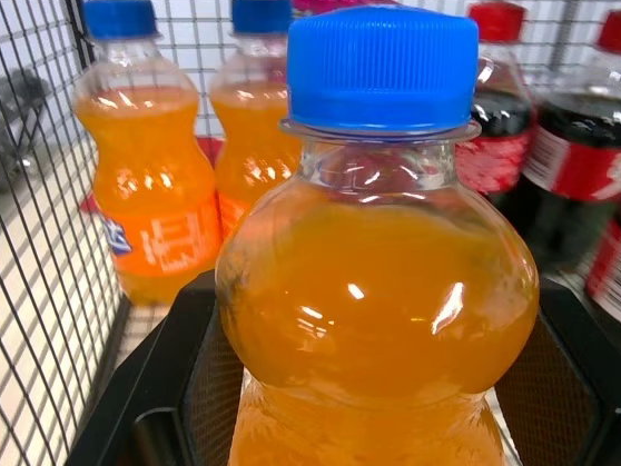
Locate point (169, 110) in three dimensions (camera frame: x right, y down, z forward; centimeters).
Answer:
(-6.8, -5.9, 21.6)

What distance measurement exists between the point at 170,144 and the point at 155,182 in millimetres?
21

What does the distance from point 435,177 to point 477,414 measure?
4.7 cm

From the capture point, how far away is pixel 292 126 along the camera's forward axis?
0.070 m

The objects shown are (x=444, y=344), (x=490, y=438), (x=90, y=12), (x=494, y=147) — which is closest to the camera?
(x=444, y=344)

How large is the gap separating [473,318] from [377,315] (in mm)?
14

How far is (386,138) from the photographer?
6.4cm

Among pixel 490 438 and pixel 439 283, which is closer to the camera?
pixel 439 283

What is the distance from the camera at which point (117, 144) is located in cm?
21.3

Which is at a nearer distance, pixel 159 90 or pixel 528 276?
pixel 528 276

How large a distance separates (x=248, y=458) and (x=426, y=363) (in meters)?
0.050

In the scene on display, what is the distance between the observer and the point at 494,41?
228 millimetres

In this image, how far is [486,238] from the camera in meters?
0.070

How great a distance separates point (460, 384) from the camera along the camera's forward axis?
65 millimetres

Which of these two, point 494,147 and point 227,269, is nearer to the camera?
point 227,269

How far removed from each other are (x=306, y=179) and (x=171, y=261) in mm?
183

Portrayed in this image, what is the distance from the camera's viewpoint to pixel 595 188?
242mm

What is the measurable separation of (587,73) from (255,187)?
0.193m

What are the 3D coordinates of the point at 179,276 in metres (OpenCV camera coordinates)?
(-0.073, 0.024, 0.248)

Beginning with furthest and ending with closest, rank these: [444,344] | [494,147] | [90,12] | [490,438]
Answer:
1. [494,147]
2. [90,12]
3. [490,438]
4. [444,344]

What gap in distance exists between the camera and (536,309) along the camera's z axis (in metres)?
0.071

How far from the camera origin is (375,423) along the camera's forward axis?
7.2 cm

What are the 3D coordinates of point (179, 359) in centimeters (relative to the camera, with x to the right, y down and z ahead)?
(-1.9, 1.8, 6.4)
